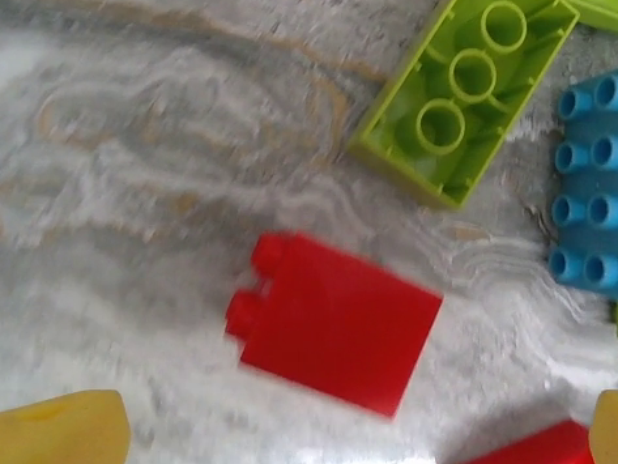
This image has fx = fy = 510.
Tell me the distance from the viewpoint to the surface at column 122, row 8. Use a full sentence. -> In camera coordinates, the surface at column 122, row 8 has a depth of 13.4 cm.
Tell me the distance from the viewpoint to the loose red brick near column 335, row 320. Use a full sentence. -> In camera coordinates, the loose red brick near column 335, row 320 has a depth of 11.5 cm.
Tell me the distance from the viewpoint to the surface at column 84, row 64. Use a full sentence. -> In camera coordinates, the surface at column 84, row 64 has a depth of 13.3 cm.
